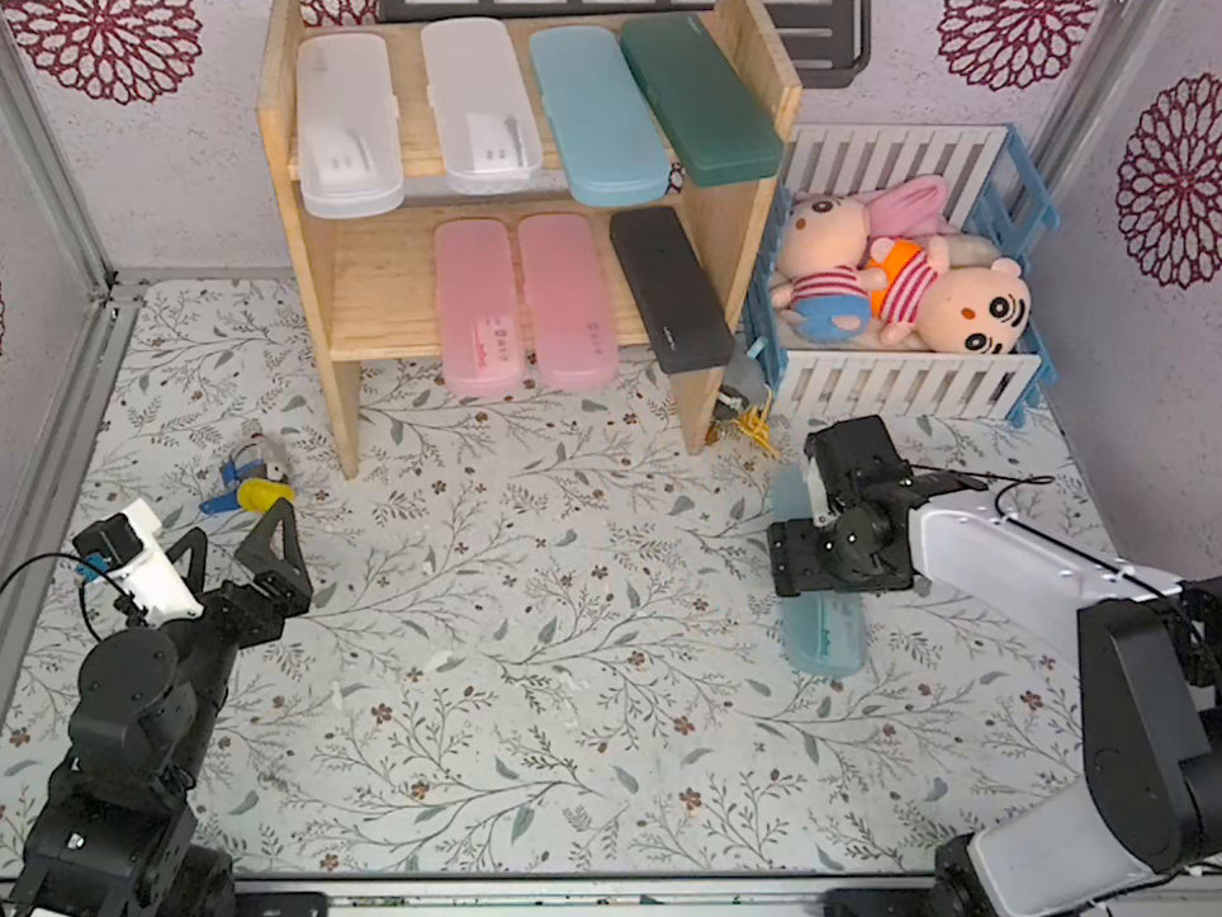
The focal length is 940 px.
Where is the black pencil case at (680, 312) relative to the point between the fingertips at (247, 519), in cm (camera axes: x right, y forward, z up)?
37.1, 13.6, 17.2
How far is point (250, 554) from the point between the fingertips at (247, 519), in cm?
10.2
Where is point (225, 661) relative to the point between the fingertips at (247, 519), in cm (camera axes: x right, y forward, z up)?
1.0, -9.7, -8.3
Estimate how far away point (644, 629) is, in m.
0.93
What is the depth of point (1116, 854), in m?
0.52
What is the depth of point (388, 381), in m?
1.13
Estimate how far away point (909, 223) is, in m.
1.15
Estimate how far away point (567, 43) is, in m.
0.80
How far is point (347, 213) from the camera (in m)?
0.68
